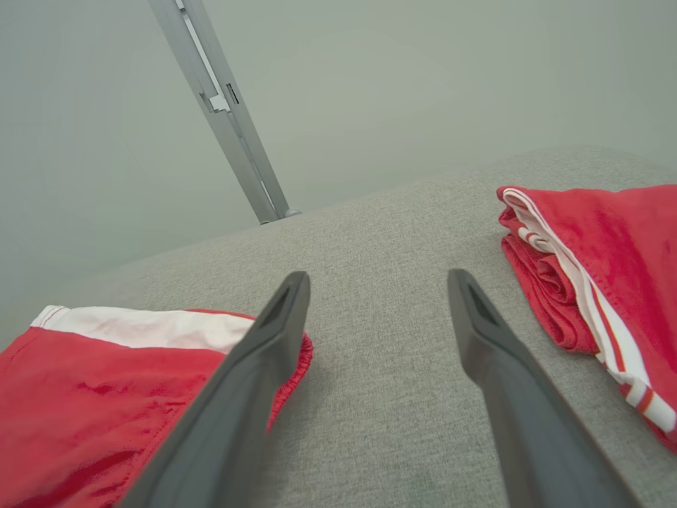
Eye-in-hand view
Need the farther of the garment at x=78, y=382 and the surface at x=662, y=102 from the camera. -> the surface at x=662, y=102
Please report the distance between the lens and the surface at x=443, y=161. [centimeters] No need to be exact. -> 70 cm
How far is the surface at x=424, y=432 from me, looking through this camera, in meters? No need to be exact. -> 0.17 m
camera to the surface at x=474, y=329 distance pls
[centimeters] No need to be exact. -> 8 cm
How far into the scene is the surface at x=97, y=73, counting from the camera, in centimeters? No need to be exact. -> 61 cm
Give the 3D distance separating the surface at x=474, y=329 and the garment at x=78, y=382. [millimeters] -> 262 mm
